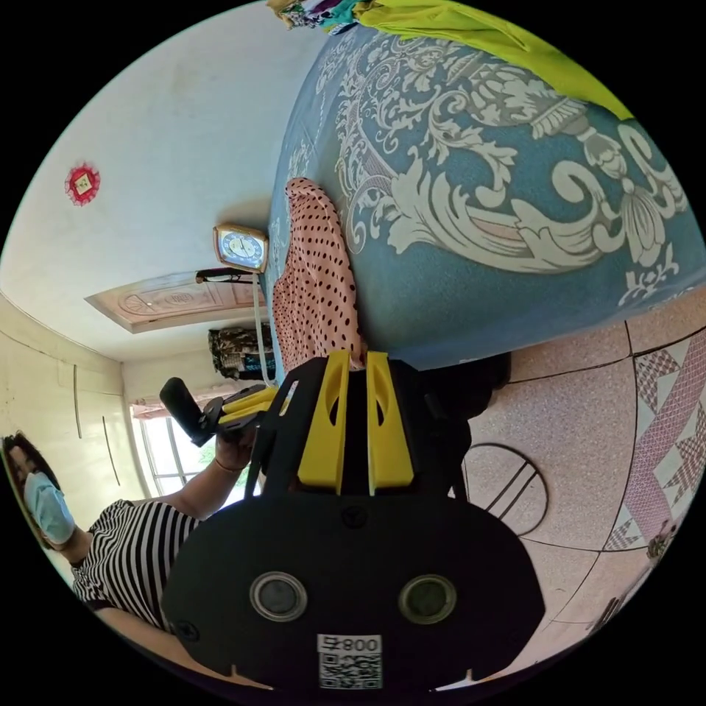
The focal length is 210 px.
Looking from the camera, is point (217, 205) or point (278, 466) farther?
point (217, 205)

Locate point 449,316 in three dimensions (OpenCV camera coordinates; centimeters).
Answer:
(6.3, -2.4, 12.5)

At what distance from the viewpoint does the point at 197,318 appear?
2.15 m

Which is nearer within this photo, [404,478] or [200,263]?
[404,478]

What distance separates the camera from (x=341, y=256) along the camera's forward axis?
22.0cm

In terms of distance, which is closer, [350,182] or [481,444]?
[350,182]

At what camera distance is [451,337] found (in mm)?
134

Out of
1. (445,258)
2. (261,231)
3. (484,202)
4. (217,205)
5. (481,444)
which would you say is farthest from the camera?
(261,231)

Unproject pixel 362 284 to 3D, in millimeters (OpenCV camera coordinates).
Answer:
(10, -68, 200)

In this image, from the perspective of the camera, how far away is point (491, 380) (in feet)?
1.38

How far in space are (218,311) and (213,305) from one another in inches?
6.62

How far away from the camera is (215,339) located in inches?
97.10

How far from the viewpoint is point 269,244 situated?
110.1cm

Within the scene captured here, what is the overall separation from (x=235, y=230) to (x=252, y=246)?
0.17 m

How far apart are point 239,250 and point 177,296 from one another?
1.13 meters

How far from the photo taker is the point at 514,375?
522mm

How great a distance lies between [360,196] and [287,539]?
261 millimetres

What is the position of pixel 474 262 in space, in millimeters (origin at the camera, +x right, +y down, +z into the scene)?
(66, -50, 96)

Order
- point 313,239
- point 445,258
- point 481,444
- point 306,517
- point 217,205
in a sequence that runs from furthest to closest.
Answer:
1. point 217,205
2. point 481,444
3. point 313,239
4. point 445,258
5. point 306,517

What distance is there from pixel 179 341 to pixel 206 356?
22.97 inches

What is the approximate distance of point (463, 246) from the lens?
0.323 ft

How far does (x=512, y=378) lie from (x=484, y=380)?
25.1cm

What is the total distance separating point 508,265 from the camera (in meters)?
0.08
